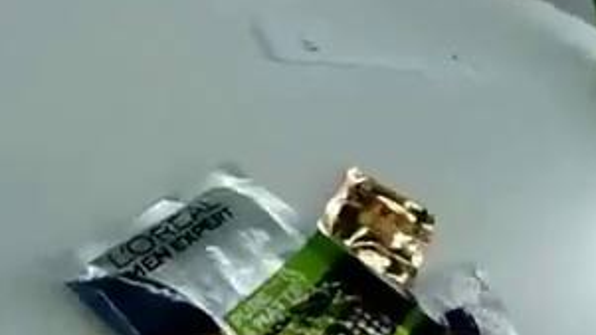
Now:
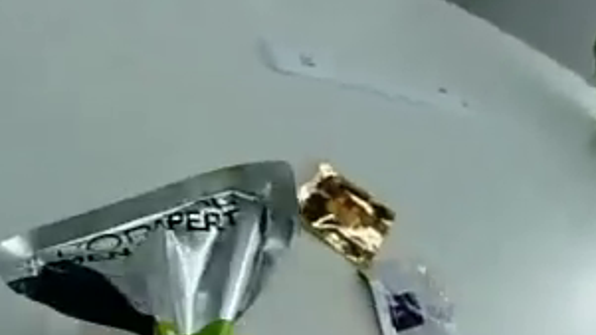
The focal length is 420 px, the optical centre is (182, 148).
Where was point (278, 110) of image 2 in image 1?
[285, 108]
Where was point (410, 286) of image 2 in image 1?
[464, 298]
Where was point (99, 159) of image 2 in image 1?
[91, 204]
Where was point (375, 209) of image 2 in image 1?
[414, 214]
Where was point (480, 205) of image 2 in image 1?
[513, 181]
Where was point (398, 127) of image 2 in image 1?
[416, 107]
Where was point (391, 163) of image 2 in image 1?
[416, 151]
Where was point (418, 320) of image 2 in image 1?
out of view
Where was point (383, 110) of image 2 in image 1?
[396, 89]
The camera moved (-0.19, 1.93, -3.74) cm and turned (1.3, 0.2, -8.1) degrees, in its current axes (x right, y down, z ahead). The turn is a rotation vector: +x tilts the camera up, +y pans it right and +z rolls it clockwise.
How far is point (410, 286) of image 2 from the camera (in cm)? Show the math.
Same point in image 1: (464, 298)
Lens distortion: too large to triangulate
Depth: about 21.8 cm
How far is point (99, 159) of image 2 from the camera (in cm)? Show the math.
Same point in image 1: (91, 204)
Lens distortion: small
Without the rotation = (91, 204) rotated by (-1.3, -0.2, 8.1) degrees = (82, 200)
Disparity in y = 200 - 159 = 41 px
Pixels from centre = 200 - 148 = 52 px
Depth = (focal length * move down - pixels from centre * move ahead) / disparity = (420 * 1.93 - 52 * (-3.74)) / 41 = (810.6 - (-194.48)) / 41 = 1005.08 / 41 = 24.5 cm
